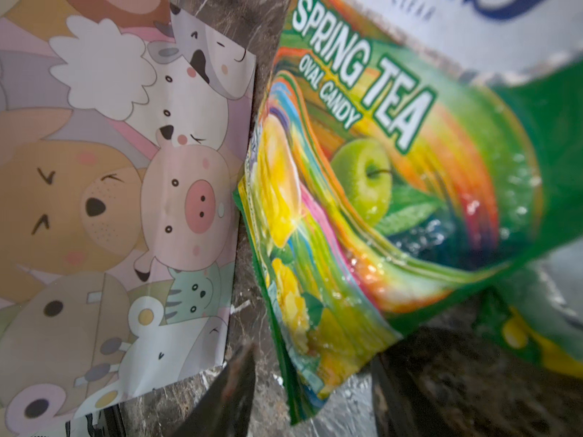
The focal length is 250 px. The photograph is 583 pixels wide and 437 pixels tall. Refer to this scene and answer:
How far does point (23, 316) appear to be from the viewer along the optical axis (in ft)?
0.335

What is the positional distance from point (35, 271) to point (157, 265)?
0.044 m

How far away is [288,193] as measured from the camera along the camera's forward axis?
8.3cm

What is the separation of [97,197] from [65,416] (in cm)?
9.5

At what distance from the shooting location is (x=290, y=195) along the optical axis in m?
0.082

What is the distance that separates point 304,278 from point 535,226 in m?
0.055

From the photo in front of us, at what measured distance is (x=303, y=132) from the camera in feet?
0.257

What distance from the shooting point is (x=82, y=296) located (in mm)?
115

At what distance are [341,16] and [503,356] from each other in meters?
0.105

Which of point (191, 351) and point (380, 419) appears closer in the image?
point (380, 419)

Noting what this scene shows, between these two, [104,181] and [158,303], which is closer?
[104,181]

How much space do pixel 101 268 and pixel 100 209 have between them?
25 millimetres

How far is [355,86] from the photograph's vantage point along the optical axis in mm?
63

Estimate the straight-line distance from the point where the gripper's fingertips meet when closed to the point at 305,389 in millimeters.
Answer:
10

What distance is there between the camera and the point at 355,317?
63mm

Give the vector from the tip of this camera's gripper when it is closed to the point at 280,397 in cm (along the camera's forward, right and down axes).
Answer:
(3.9, -1.3, 4.1)

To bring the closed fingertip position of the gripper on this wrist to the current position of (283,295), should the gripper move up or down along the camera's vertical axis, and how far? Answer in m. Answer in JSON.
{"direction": "up", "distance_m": 0.024}

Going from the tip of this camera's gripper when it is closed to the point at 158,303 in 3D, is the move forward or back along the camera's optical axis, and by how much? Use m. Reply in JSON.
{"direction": "forward", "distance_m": 0.046}

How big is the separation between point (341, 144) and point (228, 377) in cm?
7.3

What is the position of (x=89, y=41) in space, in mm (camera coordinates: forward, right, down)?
(121, -92, -76)

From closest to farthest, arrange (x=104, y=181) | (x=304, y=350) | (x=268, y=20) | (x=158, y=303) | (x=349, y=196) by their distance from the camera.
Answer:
(x=349, y=196)
(x=304, y=350)
(x=104, y=181)
(x=158, y=303)
(x=268, y=20)

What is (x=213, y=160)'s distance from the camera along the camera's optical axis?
16.1cm

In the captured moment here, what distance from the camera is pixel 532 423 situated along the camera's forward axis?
0.201 ft

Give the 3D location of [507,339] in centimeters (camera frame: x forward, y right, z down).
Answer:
(5.6, 5.3, 2.8)

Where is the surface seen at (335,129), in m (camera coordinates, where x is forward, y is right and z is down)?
(0.067, 0.012, -0.023)

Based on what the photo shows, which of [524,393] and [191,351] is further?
[191,351]

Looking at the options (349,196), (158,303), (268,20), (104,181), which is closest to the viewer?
(349,196)
